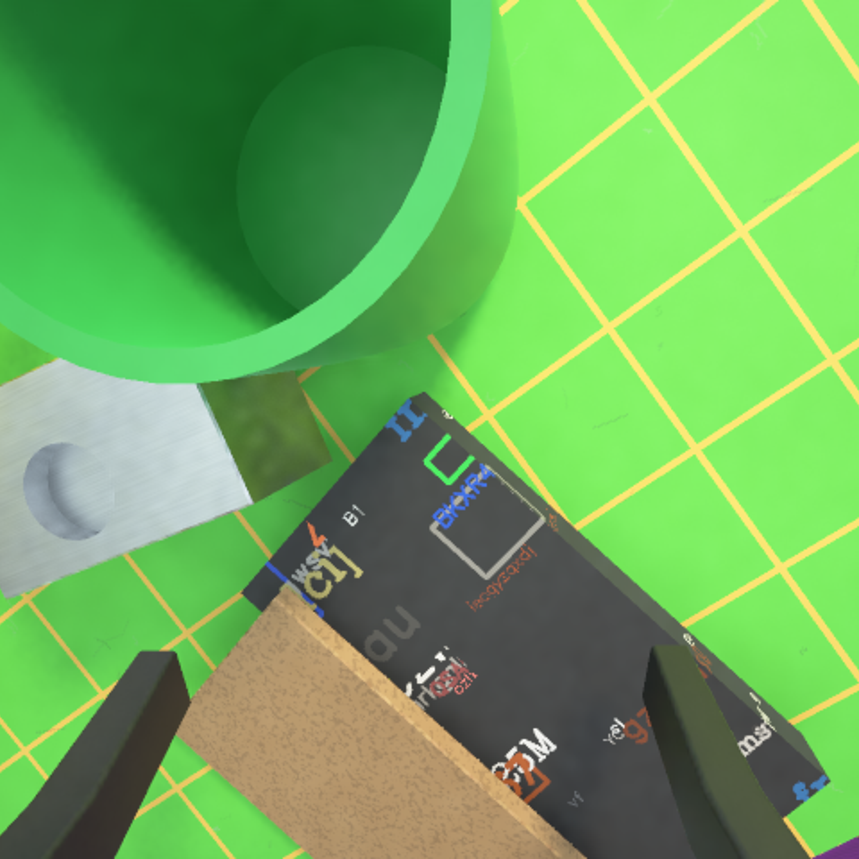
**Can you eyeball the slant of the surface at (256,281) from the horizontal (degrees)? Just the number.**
84

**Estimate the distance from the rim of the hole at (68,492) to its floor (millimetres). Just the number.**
6

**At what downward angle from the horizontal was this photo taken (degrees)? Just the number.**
75

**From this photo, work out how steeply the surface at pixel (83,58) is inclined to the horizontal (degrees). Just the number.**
89

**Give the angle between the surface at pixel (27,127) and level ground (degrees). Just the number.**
90

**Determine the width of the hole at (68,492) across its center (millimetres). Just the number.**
21

